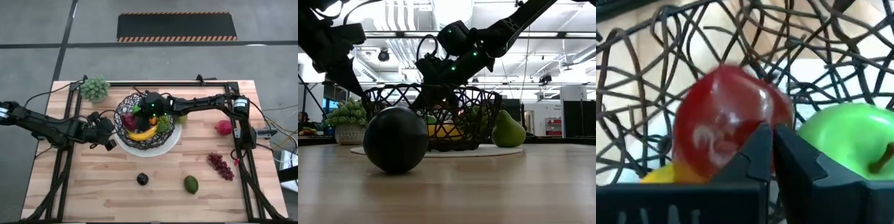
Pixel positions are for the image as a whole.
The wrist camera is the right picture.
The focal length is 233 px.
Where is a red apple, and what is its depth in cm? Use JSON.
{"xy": [723, 130], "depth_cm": 12.3}
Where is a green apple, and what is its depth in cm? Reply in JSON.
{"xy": [862, 141], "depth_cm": 11.6}
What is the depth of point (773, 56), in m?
0.258
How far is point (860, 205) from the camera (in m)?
0.035
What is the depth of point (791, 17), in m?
0.287
